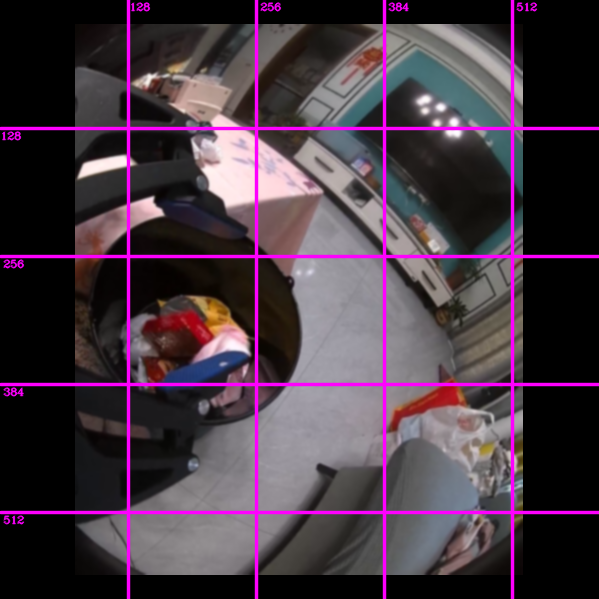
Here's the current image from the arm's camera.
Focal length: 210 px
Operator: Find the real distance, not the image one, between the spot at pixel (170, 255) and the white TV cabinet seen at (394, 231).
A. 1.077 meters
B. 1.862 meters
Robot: B.
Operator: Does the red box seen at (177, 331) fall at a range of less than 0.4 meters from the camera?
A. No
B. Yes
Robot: B.
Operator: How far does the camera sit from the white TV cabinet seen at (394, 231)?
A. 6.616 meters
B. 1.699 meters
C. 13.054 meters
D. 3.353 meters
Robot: B.
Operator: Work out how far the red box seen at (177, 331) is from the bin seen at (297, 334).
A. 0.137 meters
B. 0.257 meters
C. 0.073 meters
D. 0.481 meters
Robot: A.
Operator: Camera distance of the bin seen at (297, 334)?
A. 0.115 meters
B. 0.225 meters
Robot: B.
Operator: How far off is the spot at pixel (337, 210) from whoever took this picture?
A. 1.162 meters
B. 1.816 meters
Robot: B.
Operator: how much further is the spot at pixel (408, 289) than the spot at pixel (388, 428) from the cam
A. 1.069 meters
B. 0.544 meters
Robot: A.
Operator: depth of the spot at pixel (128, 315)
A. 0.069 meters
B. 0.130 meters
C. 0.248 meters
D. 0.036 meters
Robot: C.
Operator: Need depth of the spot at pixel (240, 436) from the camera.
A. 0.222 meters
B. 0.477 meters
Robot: B.
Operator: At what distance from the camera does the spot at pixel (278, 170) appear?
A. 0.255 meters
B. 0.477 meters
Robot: B.
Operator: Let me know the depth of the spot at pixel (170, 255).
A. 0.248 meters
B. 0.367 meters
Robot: A.
